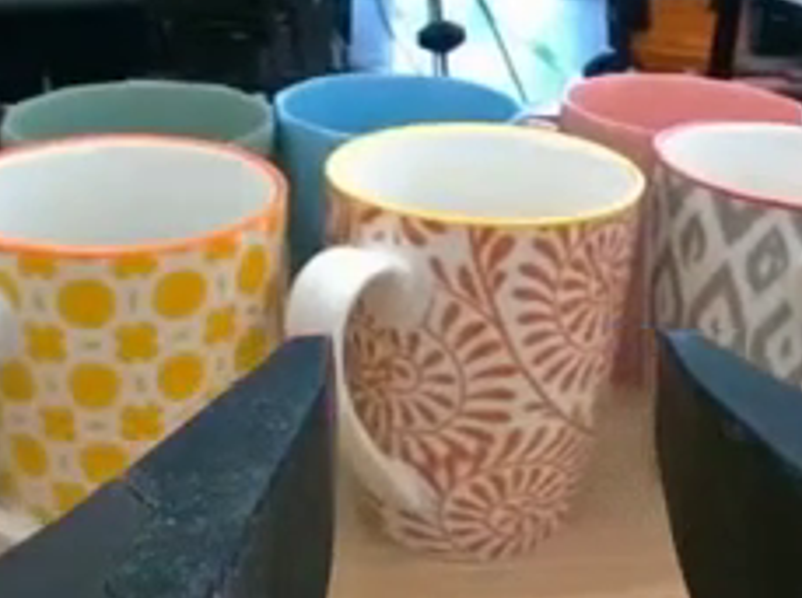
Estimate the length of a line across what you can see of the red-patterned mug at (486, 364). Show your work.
Actual span ≈ 12.9 cm
Edges: (486, 124), (486, 557)
Span in the image = 557 − 124 = 433 px
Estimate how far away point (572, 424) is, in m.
0.315
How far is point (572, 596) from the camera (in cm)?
31.0
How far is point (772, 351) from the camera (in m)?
0.302
